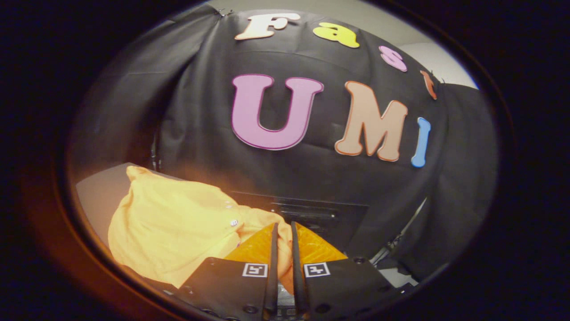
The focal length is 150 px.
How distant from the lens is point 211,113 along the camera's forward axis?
452mm

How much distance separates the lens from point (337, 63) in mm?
372

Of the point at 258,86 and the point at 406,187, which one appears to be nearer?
the point at 258,86

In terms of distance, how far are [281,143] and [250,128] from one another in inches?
4.76

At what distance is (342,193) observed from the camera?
0.53m

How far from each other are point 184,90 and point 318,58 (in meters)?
0.52

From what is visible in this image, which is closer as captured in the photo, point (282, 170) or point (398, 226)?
point (282, 170)

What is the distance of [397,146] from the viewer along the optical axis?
0.47 meters

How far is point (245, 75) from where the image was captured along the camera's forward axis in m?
0.40

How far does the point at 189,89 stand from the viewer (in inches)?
15.06

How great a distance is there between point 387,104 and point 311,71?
308 millimetres

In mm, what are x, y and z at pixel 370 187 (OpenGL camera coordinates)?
(335, -101, -522)

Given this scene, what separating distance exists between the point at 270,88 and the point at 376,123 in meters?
0.39

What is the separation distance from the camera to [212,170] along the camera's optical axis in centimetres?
53.0

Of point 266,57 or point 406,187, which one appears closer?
point 266,57

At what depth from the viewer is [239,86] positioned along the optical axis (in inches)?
16.19

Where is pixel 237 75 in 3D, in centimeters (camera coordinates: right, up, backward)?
(-18.1, 37.0, -39.7)

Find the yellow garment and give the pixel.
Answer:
(173,223)
